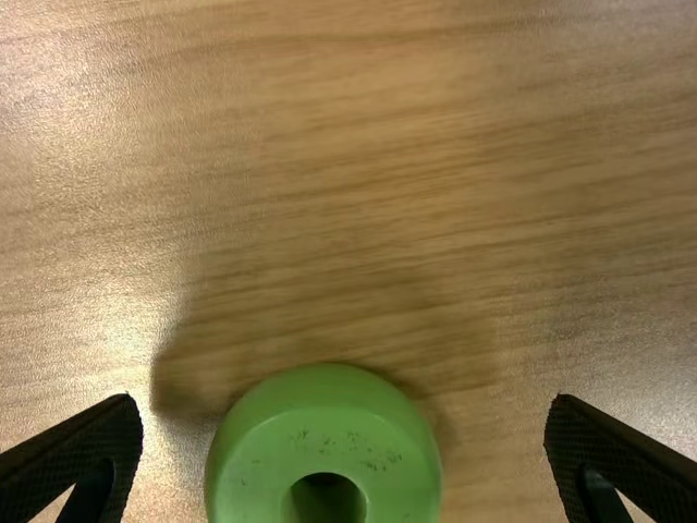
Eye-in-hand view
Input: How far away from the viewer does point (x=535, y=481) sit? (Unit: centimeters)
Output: 11.2
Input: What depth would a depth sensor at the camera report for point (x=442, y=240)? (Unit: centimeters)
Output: 10.1
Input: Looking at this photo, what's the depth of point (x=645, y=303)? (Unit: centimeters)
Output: 10.6
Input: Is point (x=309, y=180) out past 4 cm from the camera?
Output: Yes
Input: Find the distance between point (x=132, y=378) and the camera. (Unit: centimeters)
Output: 10.3
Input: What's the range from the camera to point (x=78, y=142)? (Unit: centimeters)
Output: 9.4
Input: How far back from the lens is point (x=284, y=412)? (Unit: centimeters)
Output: 8.5
